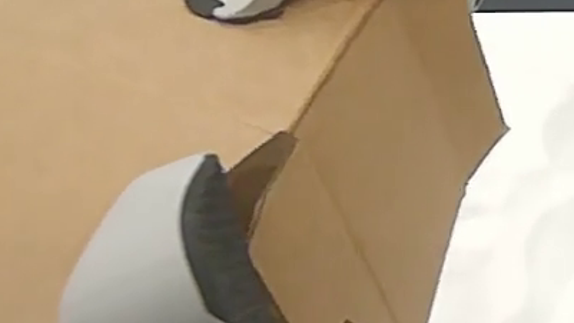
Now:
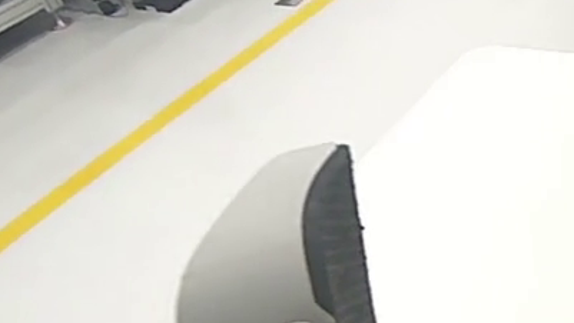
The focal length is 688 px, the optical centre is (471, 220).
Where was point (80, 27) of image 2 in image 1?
out of view
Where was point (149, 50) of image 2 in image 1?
out of view
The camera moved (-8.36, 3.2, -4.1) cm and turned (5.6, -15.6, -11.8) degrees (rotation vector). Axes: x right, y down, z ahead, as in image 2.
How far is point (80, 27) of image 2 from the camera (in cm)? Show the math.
In image 1: out of view, so can't triangulate
Depth by eye ~ 281.1 cm
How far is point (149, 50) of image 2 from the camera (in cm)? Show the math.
In image 1: out of view, so can't triangulate
Depth by eye ~ 249.8 cm
